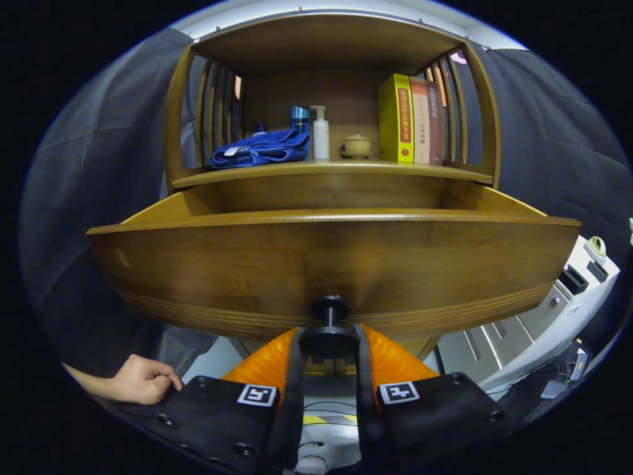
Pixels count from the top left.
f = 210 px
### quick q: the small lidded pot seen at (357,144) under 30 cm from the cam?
No

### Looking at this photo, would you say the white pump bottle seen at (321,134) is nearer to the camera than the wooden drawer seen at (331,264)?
No

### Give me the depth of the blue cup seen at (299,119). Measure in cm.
Roughly 53.0 cm from the viewpoint.

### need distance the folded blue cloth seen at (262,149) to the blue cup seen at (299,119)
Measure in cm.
approx 25.0 cm

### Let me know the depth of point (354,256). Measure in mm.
The camera is 136 mm from point (354,256).

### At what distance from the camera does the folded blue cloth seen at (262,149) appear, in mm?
Its depth is about 385 mm.

